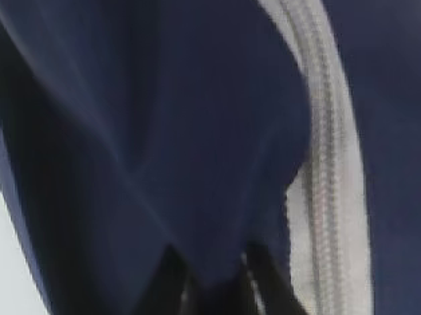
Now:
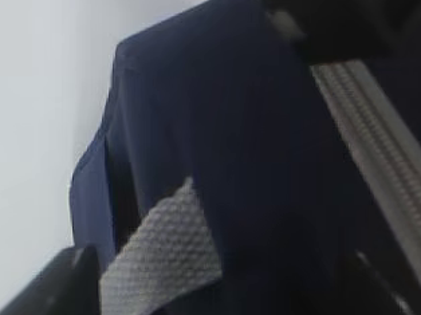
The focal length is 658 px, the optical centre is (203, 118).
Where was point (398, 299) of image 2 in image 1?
on the gripper
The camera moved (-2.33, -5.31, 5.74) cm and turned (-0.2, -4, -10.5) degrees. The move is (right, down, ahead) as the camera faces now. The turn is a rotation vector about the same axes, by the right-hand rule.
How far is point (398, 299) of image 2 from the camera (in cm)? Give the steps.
Same point in image 1: it moves with the camera, so can't triangulate
Depth ≈ 9.5 cm
